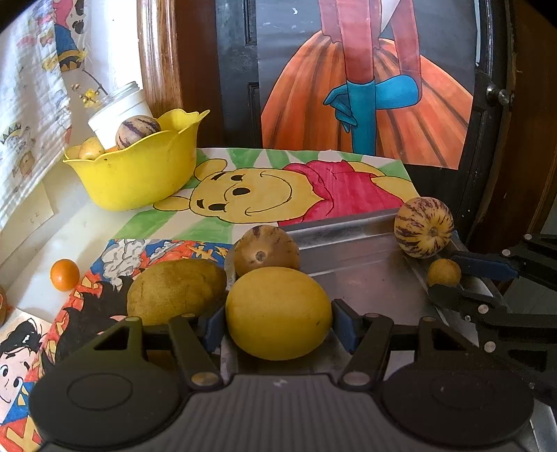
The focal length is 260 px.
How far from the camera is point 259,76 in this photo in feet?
1.757

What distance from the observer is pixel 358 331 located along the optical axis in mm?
100

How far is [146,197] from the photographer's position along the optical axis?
0.287 m

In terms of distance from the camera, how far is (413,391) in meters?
0.049

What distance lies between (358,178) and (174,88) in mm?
348

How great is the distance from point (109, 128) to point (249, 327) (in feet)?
0.916

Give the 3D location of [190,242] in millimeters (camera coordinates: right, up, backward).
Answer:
(-89, -1, -248)

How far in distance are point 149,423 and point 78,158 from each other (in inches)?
14.67

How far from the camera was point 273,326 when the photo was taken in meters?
0.116

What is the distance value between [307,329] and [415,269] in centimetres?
12.8

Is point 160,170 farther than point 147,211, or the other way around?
point 147,211

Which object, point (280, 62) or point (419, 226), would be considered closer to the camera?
point (419, 226)

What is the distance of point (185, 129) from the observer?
264 mm

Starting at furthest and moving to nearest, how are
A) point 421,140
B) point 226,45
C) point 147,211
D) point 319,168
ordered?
1. point 421,140
2. point 226,45
3. point 319,168
4. point 147,211

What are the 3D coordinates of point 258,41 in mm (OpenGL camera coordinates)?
(-51, 472, -476)

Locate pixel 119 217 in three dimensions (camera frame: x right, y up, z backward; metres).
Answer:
(-0.212, 0.031, -0.293)

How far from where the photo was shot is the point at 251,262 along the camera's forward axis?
0.178 m

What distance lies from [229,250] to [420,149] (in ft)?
2.128

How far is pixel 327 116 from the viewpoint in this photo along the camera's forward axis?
591 mm

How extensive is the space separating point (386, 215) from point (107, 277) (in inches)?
11.02

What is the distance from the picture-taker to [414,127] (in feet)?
1.901

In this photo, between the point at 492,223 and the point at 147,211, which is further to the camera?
the point at 492,223

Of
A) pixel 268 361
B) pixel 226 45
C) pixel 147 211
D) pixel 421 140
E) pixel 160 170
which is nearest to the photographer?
pixel 268 361
